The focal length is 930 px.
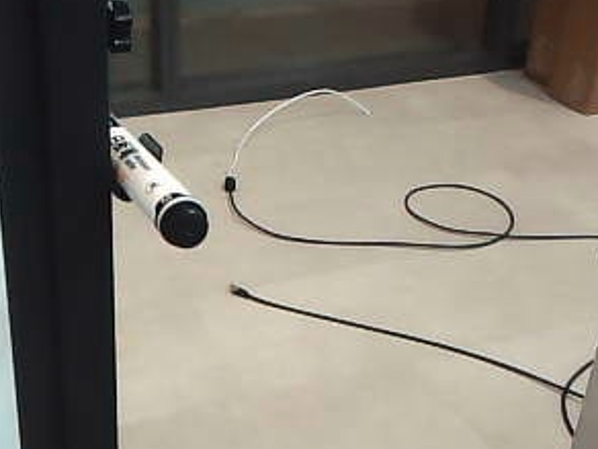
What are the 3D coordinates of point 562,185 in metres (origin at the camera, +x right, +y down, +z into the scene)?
(0.655, -0.097, 2.425)

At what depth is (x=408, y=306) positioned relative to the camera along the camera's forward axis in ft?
6.091

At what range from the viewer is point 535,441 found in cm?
152.8

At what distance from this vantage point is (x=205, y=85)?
2621mm

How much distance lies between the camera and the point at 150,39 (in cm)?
249.6

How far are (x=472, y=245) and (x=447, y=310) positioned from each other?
0.963ft

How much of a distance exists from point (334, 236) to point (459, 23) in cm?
117.8

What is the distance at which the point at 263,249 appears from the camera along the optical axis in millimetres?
1997

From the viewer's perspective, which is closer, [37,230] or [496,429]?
[37,230]

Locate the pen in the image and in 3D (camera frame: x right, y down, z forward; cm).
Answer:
[156,187], at (-4.4, -1.1, 28.4)

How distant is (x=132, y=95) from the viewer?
254.5 centimetres

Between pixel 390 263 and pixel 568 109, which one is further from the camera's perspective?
pixel 568 109

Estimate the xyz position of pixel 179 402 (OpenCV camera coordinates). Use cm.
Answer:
(-19.6, 29.3, 151.3)

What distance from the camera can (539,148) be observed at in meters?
2.622

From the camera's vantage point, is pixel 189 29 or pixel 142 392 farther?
pixel 189 29

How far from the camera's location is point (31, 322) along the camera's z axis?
0.331m

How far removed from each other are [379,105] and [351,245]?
868mm

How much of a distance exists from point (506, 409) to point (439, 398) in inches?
4.35
